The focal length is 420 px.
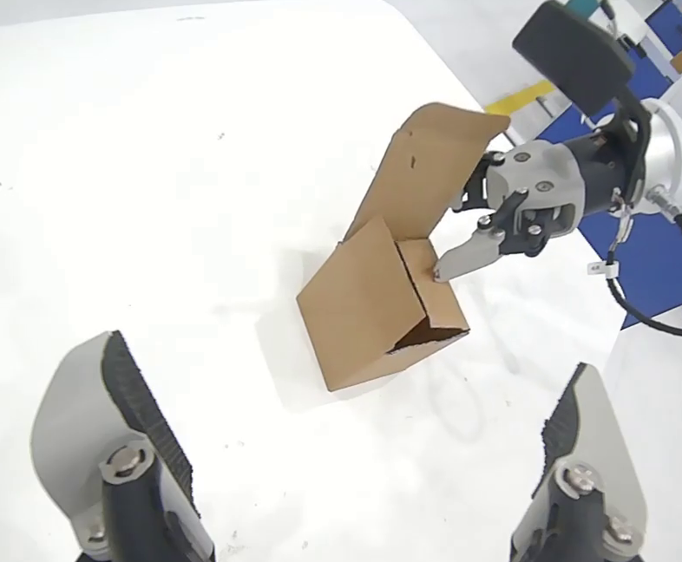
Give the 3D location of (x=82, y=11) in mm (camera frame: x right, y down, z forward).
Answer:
(-778, -811, 1348)

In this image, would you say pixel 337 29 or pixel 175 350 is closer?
pixel 175 350

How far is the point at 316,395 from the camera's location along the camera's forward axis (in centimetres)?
30.1

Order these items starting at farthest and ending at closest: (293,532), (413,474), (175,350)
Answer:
(413,474), (175,350), (293,532)

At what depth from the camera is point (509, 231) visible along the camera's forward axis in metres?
0.289

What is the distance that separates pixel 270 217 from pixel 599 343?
44.5 cm

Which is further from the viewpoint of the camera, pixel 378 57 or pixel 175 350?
pixel 378 57

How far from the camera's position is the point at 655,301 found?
44.50 inches

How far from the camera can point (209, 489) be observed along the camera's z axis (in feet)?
0.779

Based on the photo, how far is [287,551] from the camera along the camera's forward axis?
9.37 inches

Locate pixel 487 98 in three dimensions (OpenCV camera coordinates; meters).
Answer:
(0.807, -1.003, 2.411)

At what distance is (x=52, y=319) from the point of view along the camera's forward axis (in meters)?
0.248

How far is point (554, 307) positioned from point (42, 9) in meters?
1.592

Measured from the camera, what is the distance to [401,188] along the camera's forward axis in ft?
0.875

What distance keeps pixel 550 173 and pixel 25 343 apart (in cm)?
35.3

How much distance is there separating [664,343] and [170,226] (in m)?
2.840

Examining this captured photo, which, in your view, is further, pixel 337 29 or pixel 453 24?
pixel 453 24

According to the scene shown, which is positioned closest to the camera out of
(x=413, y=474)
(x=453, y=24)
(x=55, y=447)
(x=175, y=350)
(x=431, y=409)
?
(x=55, y=447)

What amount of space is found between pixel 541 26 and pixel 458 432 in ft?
0.953

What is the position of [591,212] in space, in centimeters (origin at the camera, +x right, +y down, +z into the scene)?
(18.2, -5.1, 30.3)

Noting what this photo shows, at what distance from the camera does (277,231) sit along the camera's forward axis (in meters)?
0.361

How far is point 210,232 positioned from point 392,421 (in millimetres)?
205

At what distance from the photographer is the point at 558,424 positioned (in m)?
0.094
